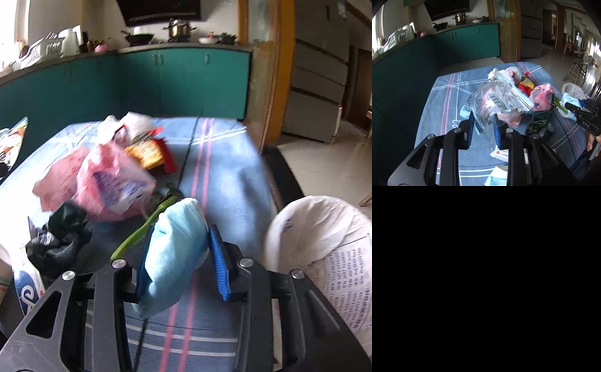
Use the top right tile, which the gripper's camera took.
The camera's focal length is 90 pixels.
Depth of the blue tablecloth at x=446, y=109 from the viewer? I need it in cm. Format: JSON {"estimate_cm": 25.9}
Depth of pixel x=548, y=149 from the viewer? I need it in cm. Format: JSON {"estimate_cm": 4.4}
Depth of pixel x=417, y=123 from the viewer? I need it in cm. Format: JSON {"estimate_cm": 62.2}
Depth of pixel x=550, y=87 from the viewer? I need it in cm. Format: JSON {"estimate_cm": 15.5}
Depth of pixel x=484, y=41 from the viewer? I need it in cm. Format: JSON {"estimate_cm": 147.4}
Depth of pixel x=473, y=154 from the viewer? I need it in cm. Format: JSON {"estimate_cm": 15.5}
